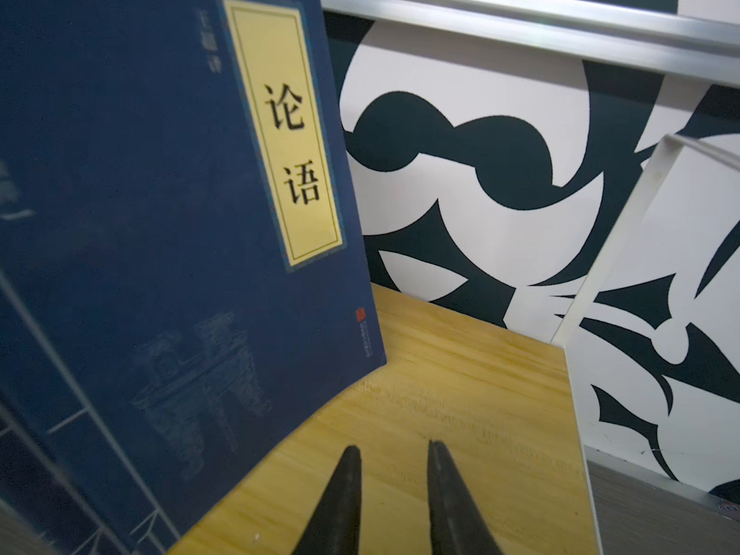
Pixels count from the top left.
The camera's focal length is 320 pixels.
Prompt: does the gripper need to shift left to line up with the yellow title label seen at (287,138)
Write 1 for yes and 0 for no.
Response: 1

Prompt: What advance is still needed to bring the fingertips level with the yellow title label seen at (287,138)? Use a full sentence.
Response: In the pointing direction, the distance still to close between the jaws and the yellow title label seen at (287,138) is 3.4in.

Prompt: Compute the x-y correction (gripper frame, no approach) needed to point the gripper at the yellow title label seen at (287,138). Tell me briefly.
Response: The gripper should go 2.0in left and 3.0in up.

